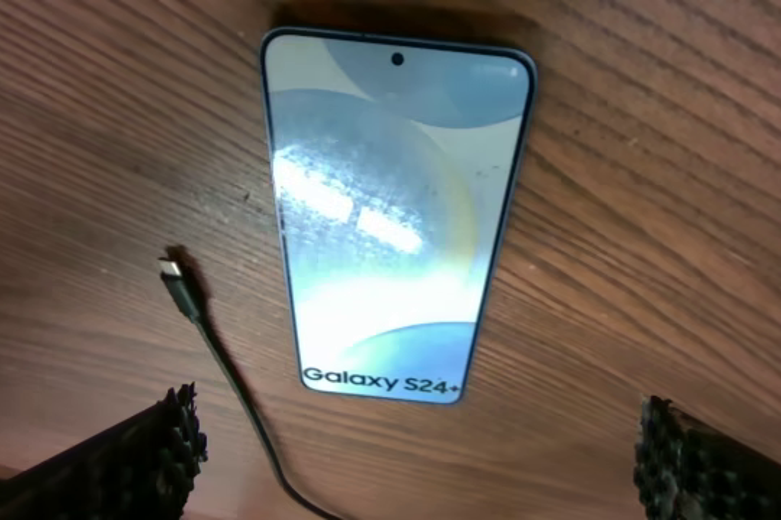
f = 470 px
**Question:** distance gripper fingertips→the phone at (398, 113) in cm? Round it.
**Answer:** About 8 cm.

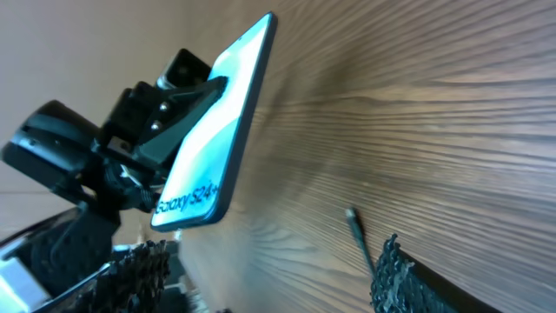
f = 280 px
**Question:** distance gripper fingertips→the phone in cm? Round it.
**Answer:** About 6 cm.

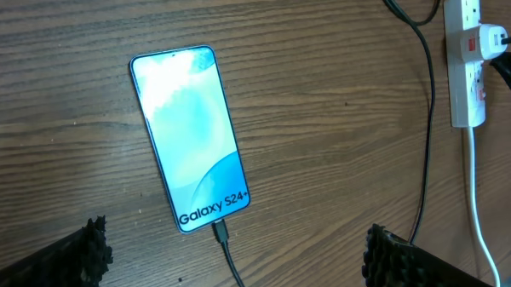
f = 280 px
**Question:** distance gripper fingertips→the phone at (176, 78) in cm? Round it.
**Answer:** About 18 cm.

